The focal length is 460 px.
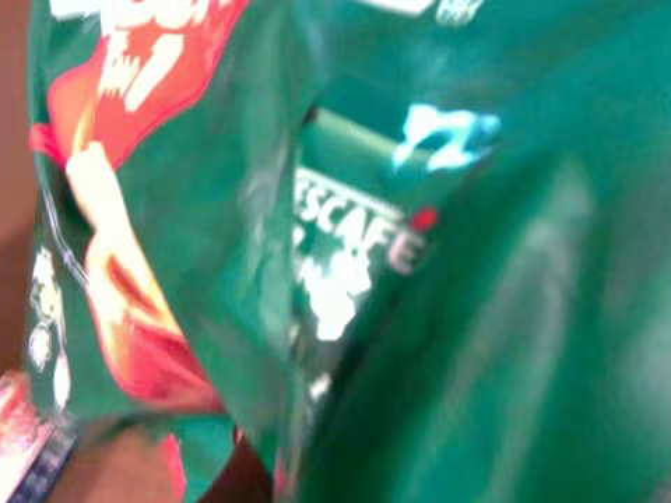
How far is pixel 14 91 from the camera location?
609mm

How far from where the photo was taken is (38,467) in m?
0.370

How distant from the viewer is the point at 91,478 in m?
0.403

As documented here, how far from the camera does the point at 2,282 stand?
57.6cm

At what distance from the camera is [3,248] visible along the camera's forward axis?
62.2 cm

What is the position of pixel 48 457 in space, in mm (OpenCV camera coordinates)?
(-238, 171, 379)

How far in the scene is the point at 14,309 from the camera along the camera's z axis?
54.3cm

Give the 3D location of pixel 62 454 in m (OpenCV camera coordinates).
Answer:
(-0.236, 0.176, 0.395)

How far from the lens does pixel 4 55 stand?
23.26 inches

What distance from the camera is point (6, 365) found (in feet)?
1.602

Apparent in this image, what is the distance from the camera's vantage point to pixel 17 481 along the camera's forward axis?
1.156ft
